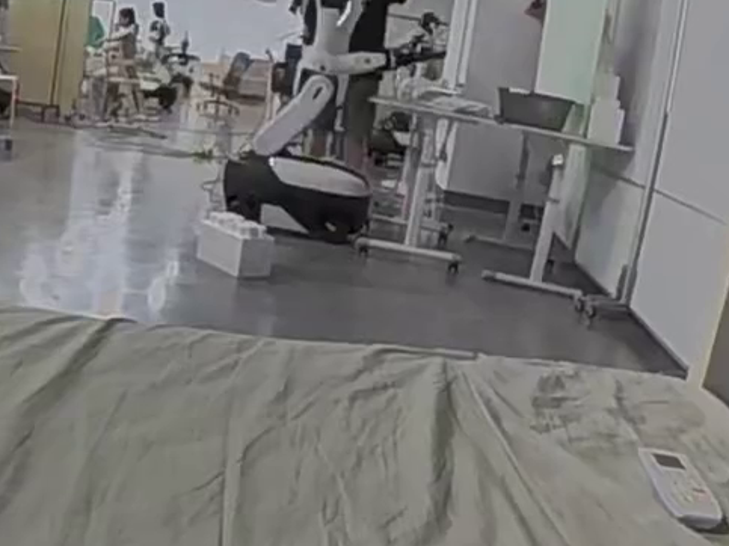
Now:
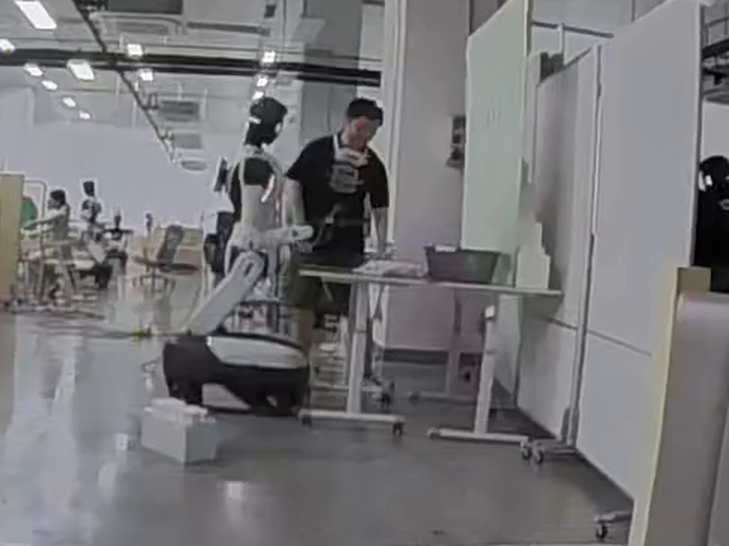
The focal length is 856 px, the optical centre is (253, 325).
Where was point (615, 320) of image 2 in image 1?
[683, 182]
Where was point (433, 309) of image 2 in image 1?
[500, 153]
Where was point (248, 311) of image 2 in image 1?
[313, 137]
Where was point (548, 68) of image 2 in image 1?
out of view
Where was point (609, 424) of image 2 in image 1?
[666, 286]
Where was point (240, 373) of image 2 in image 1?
[301, 195]
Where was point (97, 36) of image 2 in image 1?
out of view
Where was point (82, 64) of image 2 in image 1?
out of view
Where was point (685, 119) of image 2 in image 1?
out of view
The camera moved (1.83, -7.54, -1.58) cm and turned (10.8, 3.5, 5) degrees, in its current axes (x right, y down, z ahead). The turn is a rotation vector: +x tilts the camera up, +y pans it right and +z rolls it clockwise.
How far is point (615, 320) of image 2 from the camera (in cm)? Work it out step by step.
In image 1: (683, 182)
Lens distortion: too large to triangulate
Depth by eye ~ 308.1 cm
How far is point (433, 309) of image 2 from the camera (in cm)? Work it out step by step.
In image 1: (500, 153)
Lens distortion: too large to triangulate
Depth by eye ~ 542.7 cm
